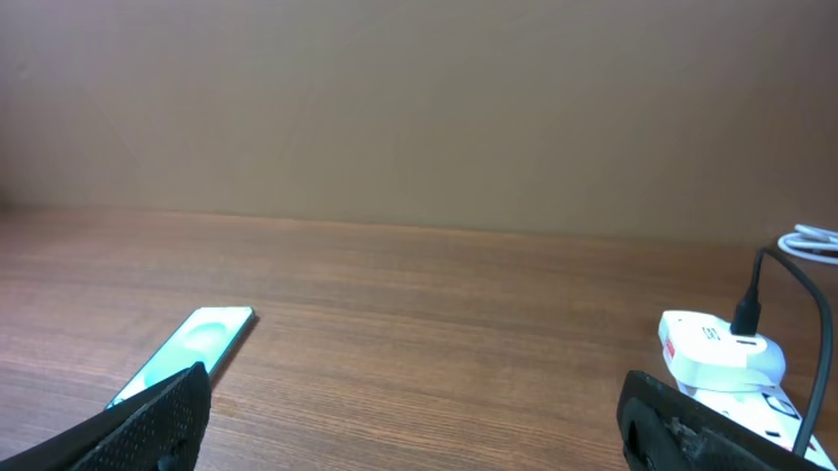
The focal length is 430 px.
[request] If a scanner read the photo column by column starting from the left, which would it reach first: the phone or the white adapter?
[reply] The phone.
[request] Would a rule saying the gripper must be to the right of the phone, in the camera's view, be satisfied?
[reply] Yes.
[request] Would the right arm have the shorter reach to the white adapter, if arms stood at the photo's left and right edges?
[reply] Yes.
